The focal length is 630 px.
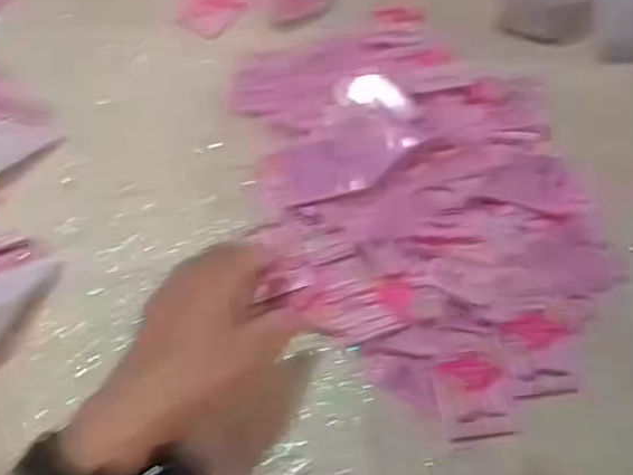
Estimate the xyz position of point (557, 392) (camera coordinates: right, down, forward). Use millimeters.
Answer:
(152, 98, 391)

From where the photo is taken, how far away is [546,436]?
380 millimetres

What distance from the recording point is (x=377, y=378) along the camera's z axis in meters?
0.390

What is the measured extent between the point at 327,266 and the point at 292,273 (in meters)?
0.024

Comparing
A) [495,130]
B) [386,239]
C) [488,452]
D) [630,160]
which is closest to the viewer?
[488,452]

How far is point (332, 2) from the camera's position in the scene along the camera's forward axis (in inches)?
20.81

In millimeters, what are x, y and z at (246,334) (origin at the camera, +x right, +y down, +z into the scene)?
(-46, 64, 407)

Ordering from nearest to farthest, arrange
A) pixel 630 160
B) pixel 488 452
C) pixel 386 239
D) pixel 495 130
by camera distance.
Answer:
pixel 488 452
pixel 386 239
pixel 495 130
pixel 630 160

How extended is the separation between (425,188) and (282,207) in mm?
99

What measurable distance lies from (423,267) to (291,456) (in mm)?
148

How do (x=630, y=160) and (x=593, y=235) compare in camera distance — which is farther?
(x=630, y=160)

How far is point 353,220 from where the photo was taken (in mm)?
423

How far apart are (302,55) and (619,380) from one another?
326 millimetres

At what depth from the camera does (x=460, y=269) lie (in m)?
0.415

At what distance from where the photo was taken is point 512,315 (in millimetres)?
403

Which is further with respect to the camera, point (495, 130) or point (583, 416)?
point (495, 130)

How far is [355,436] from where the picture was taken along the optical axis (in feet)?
1.247

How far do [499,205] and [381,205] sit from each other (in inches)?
3.32

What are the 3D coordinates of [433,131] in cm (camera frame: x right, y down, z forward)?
(8.1, -7.2, 44.5)

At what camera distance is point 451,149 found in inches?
17.51

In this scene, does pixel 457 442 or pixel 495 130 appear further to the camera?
pixel 495 130

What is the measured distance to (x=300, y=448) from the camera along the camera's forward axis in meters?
0.375

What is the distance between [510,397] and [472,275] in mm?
81
